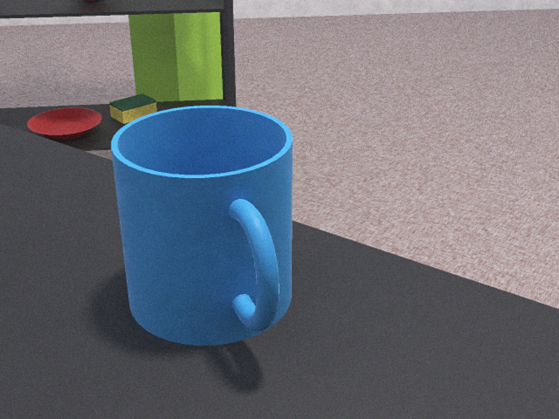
[request] Can you tell me which is farther away, the surface at (172, 99) or the surface at (252, 294)?
Options: the surface at (252, 294) | the surface at (172, 99)
[reply] the surface at (172, 99)
[request] Can you tell me which is farther away, the surface at (169, 242) or the surface at (502, 85)?
Options: the surface at (502, 85) | the surface at (169, 242)
[reply] the surface at (502, 85)
[request] Checking: how far is the mug at (201, 220) from the surface at (169, 242)?
[reply] 2 cm
[request] Depth of the mug at (201, 220) from the viewer?
Options: 64 cm | 210 cm | 116 cm | 35 cm
[reply] 35 cm
[request] How far is the surface at (142, 194) from me, looking through this camera?
Options: 5 cm | 18 cm | 35 cm | 10 cm
[reply] 35 cm
[request] Give me the depth of the surface at (276, 299).
Options: 73 cm | 34 cm
[reply] 34 cm
